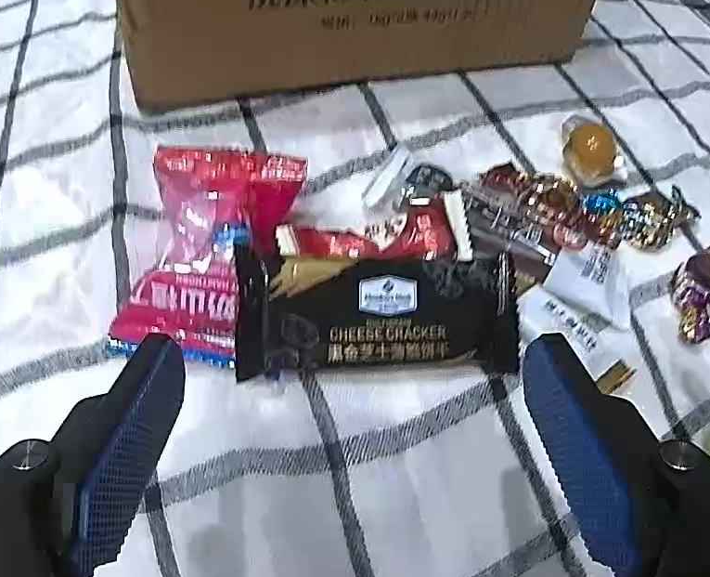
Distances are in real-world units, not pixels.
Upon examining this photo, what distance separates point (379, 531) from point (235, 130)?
172 millimetres

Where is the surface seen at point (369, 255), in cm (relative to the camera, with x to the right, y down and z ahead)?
(0.5, -1.0, 18.5)

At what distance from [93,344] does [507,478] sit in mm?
141

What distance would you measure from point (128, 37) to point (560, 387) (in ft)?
0.657

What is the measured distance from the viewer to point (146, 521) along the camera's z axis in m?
0.152

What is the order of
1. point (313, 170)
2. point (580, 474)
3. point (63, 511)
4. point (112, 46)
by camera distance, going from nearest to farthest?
point (63, 511), point (580, 474), point (313, 170), point (112, 46)

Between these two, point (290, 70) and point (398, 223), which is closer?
point (398, 223)

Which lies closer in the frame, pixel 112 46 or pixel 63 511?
pixel 63 511

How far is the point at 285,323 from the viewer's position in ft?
0.552

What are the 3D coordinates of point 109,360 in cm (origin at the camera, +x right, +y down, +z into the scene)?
(-8.1, 2.6, 17.7)

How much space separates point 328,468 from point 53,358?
3.86 inches

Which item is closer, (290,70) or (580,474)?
(580,474)

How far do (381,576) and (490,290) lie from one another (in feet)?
0.316

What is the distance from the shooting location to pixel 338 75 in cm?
24.9

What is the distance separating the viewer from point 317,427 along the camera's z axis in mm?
173

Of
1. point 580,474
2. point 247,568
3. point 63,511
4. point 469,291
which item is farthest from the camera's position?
point 469,291

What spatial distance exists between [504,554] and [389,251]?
104 mm

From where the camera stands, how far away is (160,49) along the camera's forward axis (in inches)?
8.18

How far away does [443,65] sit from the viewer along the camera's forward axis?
0.859 feet

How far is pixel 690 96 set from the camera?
0.286m

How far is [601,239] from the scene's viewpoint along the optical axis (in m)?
0.209

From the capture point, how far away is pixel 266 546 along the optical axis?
15.2cm

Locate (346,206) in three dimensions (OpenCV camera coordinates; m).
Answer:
(-0.003, -0.031, 0.220)
